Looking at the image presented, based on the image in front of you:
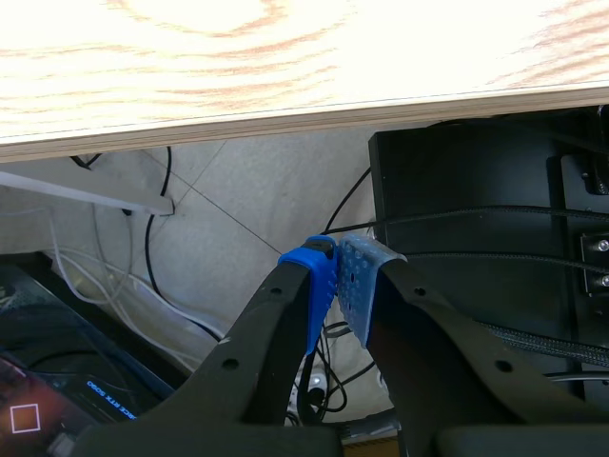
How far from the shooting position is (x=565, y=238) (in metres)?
0.320

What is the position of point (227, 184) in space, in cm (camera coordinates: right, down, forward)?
(-16.8, -11.0, 78.6)

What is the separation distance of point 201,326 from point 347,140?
50.0 centimetres

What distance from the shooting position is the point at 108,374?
2.342ft

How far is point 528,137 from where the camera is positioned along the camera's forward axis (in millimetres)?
319

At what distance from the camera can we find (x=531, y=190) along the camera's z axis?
0.319 m

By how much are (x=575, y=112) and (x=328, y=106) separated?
0.331 meters

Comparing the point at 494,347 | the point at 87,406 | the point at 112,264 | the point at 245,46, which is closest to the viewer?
the point at 494,347

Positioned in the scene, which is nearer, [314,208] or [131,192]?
[131,192]

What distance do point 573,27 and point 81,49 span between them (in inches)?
4.75

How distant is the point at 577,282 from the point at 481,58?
1.011ft

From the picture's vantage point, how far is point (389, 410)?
32.6 cm

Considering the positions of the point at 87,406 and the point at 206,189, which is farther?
the point at 206,189

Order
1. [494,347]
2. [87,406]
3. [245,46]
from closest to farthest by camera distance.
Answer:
[494,347]
[245,46]
[87,406]

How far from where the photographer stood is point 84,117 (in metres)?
0.088

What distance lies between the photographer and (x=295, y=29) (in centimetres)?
9.0

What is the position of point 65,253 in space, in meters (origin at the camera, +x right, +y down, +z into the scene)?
(-0.511, 0.036, 0.780)

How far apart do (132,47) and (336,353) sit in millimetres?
769

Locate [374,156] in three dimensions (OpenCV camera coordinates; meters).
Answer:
(0.058, -0.069, 0.324)

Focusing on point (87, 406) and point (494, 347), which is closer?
point (494, 347)

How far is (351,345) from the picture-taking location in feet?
2.600

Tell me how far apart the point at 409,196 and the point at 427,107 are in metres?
0.226

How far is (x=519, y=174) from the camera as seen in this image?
1.046 feet
